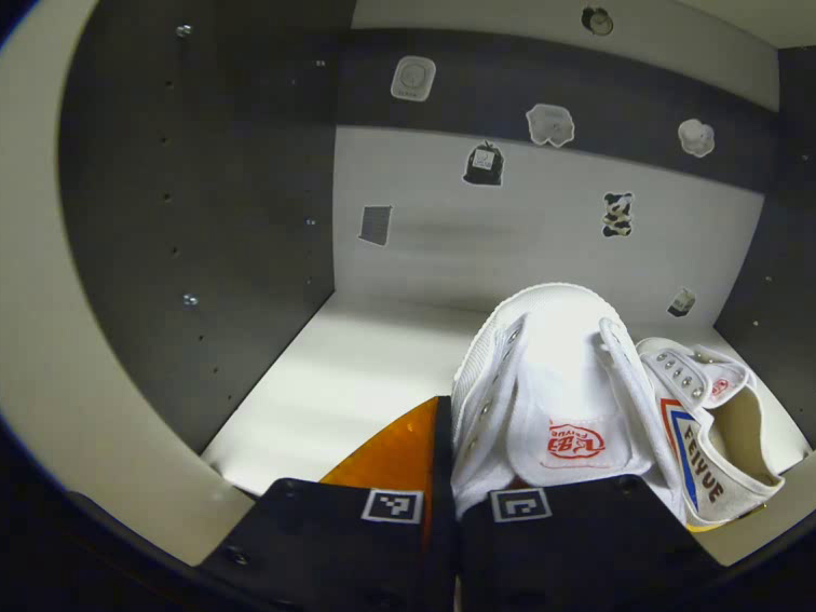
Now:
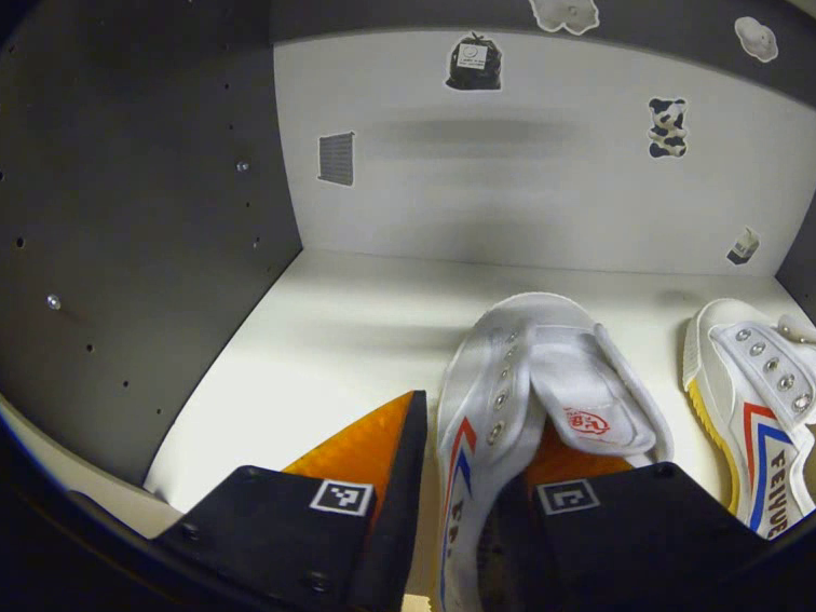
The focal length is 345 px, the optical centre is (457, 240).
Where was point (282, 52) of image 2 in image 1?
[342, 133]
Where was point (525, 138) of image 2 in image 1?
[513, 220]
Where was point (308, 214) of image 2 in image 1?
[345, 264]
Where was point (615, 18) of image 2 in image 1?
[586, 133]
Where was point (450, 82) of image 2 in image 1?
[466, 177]
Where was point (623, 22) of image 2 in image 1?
[591, 135]
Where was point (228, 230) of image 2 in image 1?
[292, 267]
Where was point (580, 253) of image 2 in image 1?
hidden
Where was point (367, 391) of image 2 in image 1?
[392, 391]
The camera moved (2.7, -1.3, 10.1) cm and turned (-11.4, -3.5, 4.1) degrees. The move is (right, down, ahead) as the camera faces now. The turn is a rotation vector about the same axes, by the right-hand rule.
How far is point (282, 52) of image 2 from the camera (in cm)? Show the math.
Match in image 1: (342, 133)
Lens distortion: too large to triangulate
Estimated depth: about 21.0 cm
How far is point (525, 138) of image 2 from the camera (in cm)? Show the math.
Match in image 1: (513, 220)
Lens distortion: too large to triangulate
Estimated depth: about 24.4 cm
